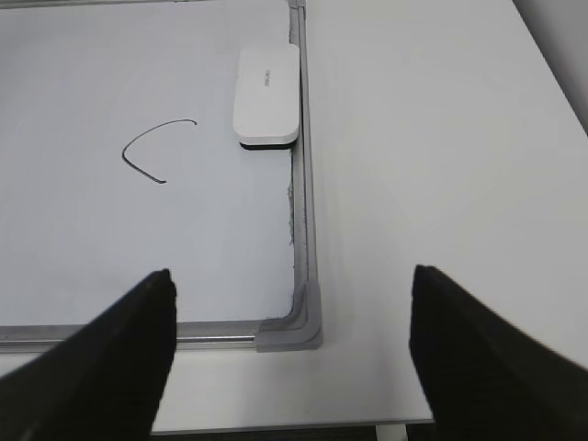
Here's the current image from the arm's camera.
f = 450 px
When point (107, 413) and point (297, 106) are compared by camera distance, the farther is point (297, 106).
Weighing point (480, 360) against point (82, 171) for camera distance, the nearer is point (480, 360).
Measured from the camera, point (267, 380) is 31 centimetres away.
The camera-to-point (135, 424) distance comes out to 9 centimetres.
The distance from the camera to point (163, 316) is 11 centimetres.
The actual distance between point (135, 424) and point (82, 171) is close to 37 centimetres.
